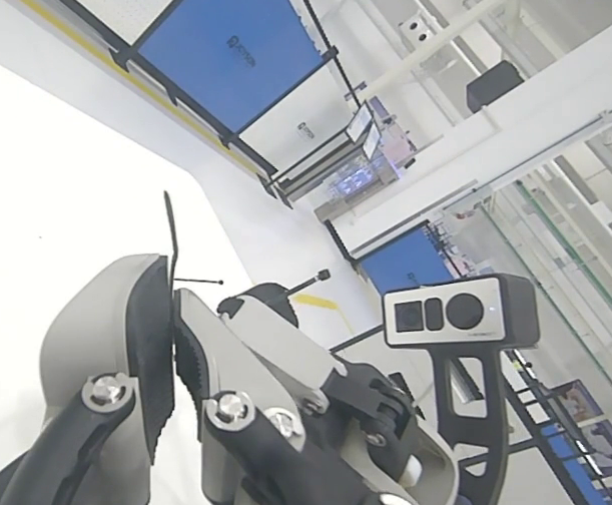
Question: How much further away from here is the spot at 516,35 than the spot at 463,361? Roughly is fine. Spell it out.
Answer: sixteen feet

Question: How much further away from here is the spot at 371,129 than the spot at 515,306? Roughly is fine. Spell it out.
Answer: eleven feet

Question: How much further away from here is the spot at 586,188 than the spot at 483,185? Roughly is fine. Spell it out.
Answer: five feet

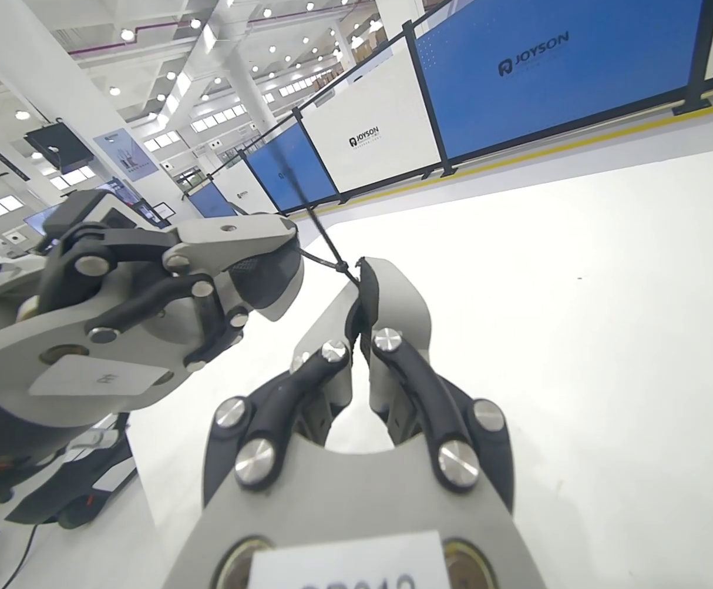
Question: How much further away from here is the spot at 528,165 than the spot at 578,479? Roughly is fine. Spell it out.
Answer: five feet

Question: How much further away from here is the spot at 341,238 than the spot at 357,397? Roughly is fine. Spell it out.
Answer: one foot

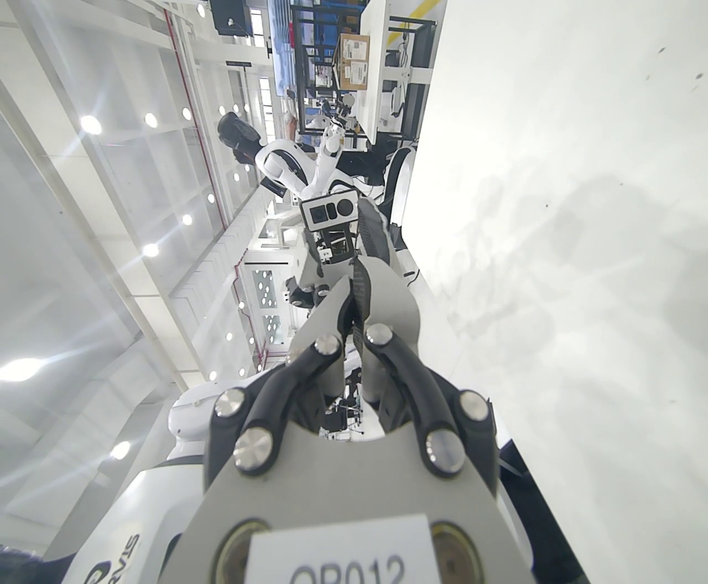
Question: How much further away from here is the spot at 250,187 than the spot at 191,90? Roughly is fine. Spell it out.
Answer: six feet

Question: How much further away from here is the spot at 248,211 than the spot at 71,255? Roughly is fine. Spell it out.
Answer: nine feet

